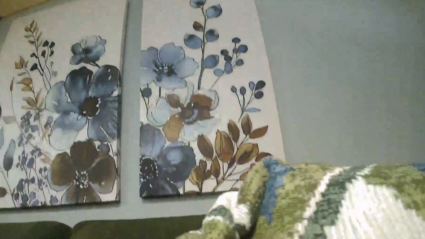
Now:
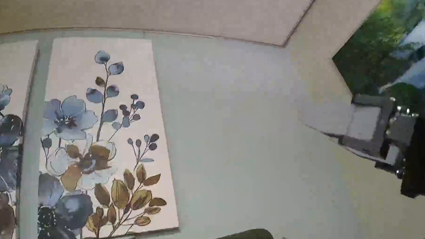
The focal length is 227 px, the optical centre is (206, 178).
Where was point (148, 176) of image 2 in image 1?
[254, 127]
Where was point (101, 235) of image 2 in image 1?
[204, 189]
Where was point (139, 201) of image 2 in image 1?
[245, 155]
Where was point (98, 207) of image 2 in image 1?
[201, 159]
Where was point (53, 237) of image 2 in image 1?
[155, 188]
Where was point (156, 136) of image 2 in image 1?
[262, 83]
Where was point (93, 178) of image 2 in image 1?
[196, 129]
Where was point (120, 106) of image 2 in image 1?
[221, 51]
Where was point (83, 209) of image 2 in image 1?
[185, 161]
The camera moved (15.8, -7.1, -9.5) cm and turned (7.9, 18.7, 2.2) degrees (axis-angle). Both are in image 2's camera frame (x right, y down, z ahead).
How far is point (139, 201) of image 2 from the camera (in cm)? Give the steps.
In image 1: (245, 155)
Lens distortion: small
Without the rotation = (245, 155) rotated by (-7.9, -18.7, -2.2) degrees = (170, 187)
Disparity in x = 170 - 139 = 31 px
Pixels from centre = 170 - 206 = -36 px
Depth = (focal length * move right - pixels from centre * move ahead) / disparity = (227 * 15.8 - (-36) * (-9.5)) / 31 = (3586.6 - 342) / 31 = 3244.6 / 31 = 104.7 cm
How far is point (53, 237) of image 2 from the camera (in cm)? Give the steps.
In image 1: (155, 188)
Lens distortion: too large to triangulate
Estimated depth ≈ 88.4 cm
